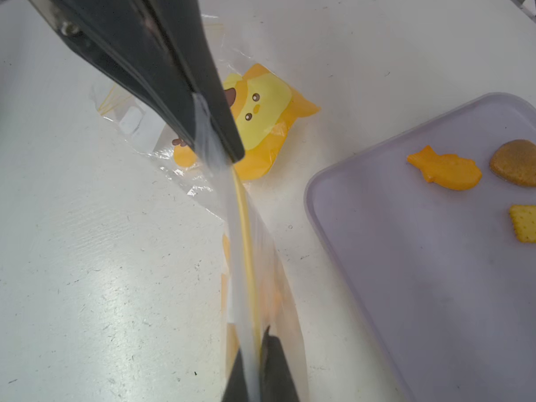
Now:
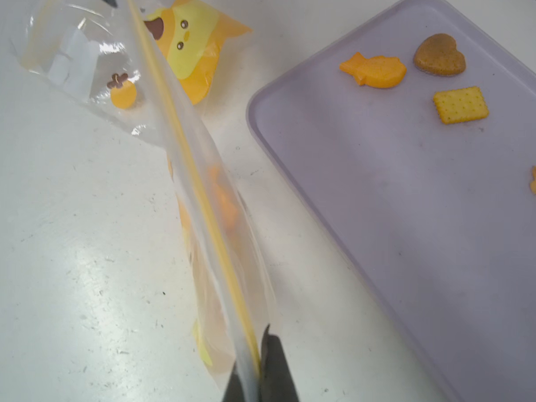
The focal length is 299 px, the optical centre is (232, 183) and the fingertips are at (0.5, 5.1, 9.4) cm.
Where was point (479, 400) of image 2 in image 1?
out of view
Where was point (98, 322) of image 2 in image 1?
[125, 390]
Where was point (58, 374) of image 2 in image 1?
out of view
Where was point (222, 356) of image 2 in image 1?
out of view
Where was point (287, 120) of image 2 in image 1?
[345, 206]
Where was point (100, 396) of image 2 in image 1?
out of view
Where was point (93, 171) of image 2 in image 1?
[145, 225]
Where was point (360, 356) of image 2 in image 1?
out of view
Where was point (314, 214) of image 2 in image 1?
[365, 321]
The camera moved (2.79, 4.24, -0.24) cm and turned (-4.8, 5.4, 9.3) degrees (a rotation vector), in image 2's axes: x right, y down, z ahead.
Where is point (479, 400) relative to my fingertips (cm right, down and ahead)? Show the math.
Match in image 1: out of view, so can't triangulate
Estimated depth ≈ 22.7 cm
Right of the camera ≈ 18.8 cm
Down from the camera ≈ 15.4 cm
Offset = (right, down, depth) - fingertips = (18.8, 15.4, 22.7) - (0.5, 5.1, 9.4) = (18.3, 10.3, 13.3) cm
Would the fingertips close on that exact spot? no
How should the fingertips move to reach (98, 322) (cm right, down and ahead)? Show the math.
Match in image 1: (125, 390)
Lens distortion: small
Without the rotation = (125, 390) rotated by (4.8, -5.4, -9.3) degrees = (132, 377)
Shift in y = 377 - 322 = 55 px
Pixels from centre = 377 - 183 = 194 px
Depth = (focal length * move down - pixels from centre * move ahead) / shift = (299 * 4.24 - 194 * (-0.24)) / 55 = (1267.76 - (-46.56)) / 55 = 1314.32 / 55 = 23.9 cm
Right of the camera ≈ -10.8 cm
Down from the camera ≈ 10.4 cm
Offset = (right, down, depth) - fingertips = (-10.8, 10.4, 23.9) - (0.5, 5.1, 9.4) = (-11.3, 5.3, 14.5) cm
Would the fingertips close on that exact spot? no
